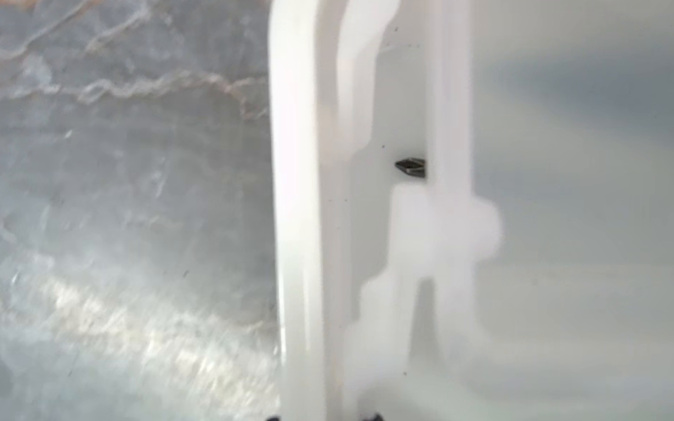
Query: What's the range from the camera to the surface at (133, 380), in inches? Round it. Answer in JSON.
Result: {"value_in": 6}
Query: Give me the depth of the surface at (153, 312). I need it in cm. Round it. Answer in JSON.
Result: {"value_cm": 15}
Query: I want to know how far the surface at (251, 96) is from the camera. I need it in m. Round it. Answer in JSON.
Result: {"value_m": 0.14}
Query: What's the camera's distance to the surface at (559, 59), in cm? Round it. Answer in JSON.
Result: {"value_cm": 14}
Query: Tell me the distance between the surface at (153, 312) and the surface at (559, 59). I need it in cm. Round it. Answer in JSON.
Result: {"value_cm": 14}
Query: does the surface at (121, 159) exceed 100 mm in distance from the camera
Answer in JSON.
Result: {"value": true}
